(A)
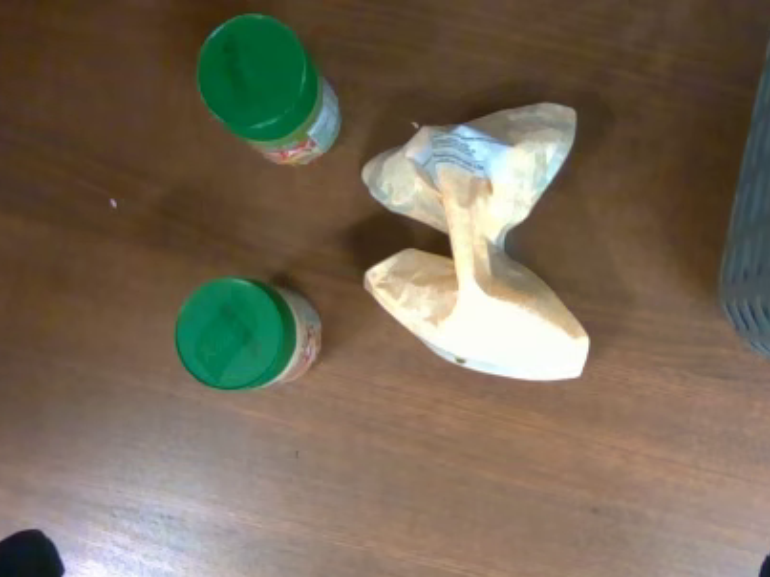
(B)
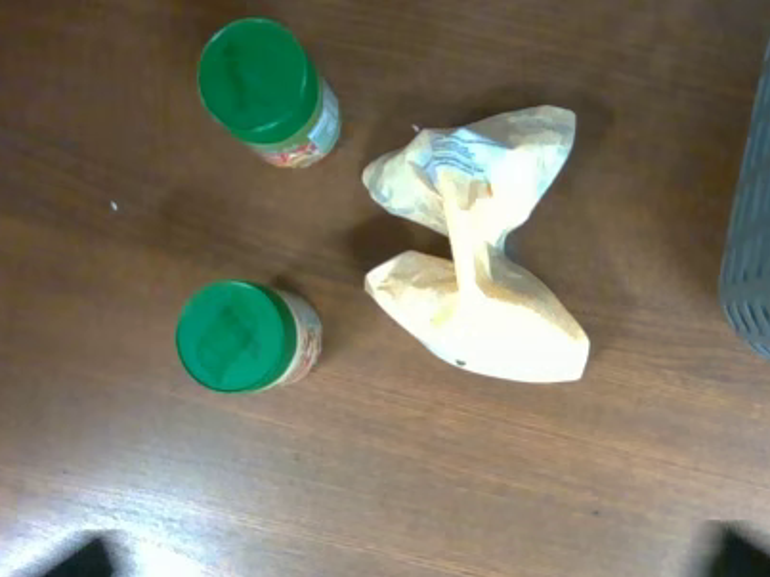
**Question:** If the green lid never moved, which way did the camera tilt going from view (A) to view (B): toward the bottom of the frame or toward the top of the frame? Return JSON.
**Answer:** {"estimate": "toward the bottom of the frame"}

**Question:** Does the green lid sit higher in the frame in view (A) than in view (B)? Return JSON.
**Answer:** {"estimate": "no"}

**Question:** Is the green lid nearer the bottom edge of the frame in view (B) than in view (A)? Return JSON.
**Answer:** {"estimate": "no"}

